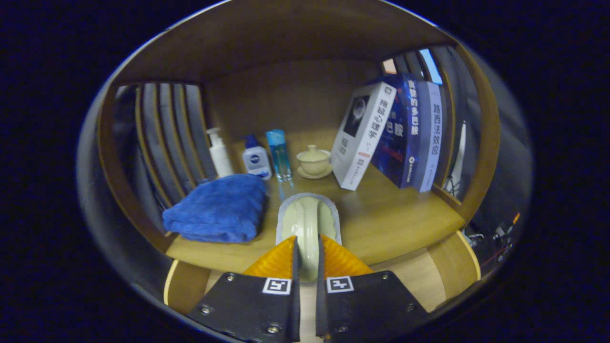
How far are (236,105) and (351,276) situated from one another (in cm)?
46.8

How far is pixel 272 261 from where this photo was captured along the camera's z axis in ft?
0.306

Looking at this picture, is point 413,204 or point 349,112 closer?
point 413,204

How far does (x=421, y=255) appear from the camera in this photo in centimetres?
14.5

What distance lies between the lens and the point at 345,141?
1.118ft

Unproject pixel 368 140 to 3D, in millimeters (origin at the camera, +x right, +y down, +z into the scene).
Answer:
(111, -78, 264)

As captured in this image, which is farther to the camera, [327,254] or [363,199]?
[363,199]

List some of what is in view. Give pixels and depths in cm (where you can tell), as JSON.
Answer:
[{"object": "clear blue bottle", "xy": [279, 154]}, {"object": "folded blue towel", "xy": [217, 206], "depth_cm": 19.6}, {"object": "white pump bottle", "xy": [220, 153], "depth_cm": 35.0}, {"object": "saucer", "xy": [314, 176], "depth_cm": 35.7}, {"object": "wooden countertop", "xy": [404, 214], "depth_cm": 21.4}]

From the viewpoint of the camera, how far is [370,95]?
0.834ft

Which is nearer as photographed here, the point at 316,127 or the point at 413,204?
the point at 413,204

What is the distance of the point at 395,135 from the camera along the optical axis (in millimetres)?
276

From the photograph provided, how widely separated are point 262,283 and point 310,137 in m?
0.408

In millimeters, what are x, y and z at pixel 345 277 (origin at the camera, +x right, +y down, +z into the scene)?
(21, 63, 68)

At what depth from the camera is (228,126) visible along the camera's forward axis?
386 millimetres

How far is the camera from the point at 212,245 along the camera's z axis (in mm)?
192

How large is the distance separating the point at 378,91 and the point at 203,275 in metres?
0.459

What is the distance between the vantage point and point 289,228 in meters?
0.148

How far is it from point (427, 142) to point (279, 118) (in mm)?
358
